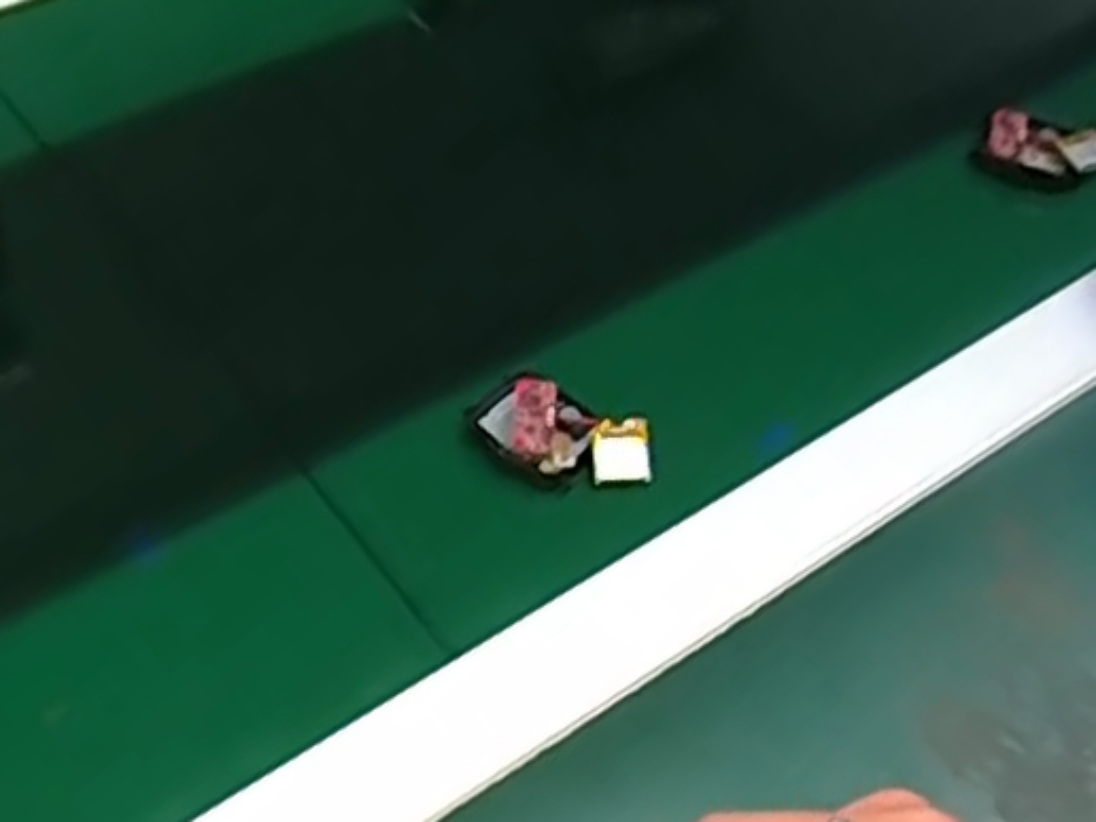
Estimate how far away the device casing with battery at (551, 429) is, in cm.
48.8
